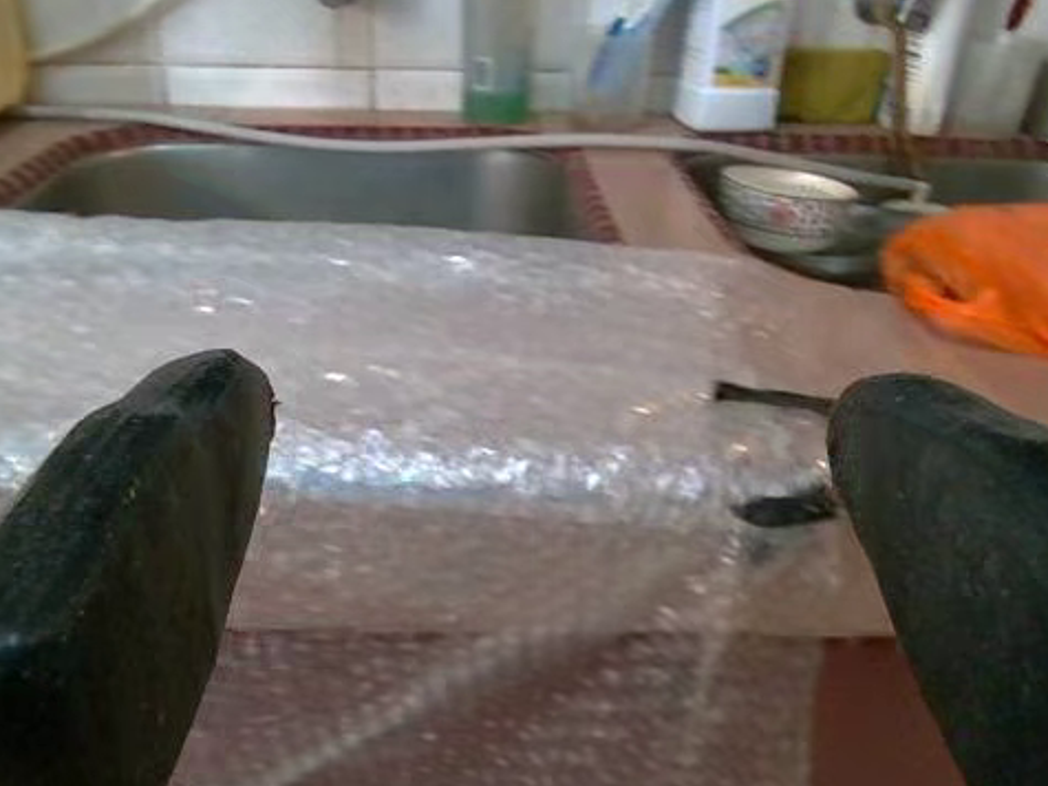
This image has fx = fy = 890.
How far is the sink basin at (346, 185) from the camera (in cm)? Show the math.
True size ≈ 41.2 cm
Edge pixels: (57, 172), (586, 196)
Size in the image = √((586 - 57)² + (196 - 172)²) = 530 px
Distance = focal length · true size / size in the image = 890 · 41.2 / 530 = 69.2 cm
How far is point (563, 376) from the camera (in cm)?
33.9
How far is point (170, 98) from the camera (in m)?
0.824
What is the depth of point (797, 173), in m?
0.716
